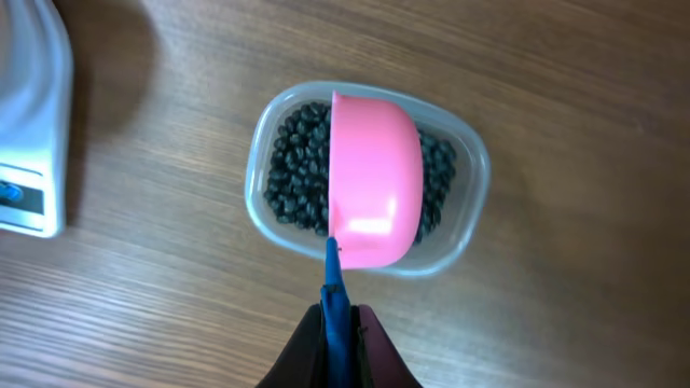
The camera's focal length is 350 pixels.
Please compare the surface at (287, 292) and the surface at (290, 156) and say which is nearer to the camera. Answer in a sentence. Comparing the surface at (287, 292) and the surface at (290, 156), the smaller distance from the camera belongs to the surface at (290, 156).
In this picture, how far from the camera is the surface at (612, 88) (centimeters)? Answer in a sentence. The distance between the lens and the surface at (612, 88) is 29.2 centimeters.
What's the depth of the surface at (512, 64) in this frame (centimeters)? Answer in a sentence. Looking through the camera, the surface at (512, 64) is about 28.9 centimeters away.
what depth is the surface at (587, 191) at
Report lengths in centimeters. Answer in a sentence. The distance between the camera and the surface at (587, 191) comes out to 30.9 centimeters.
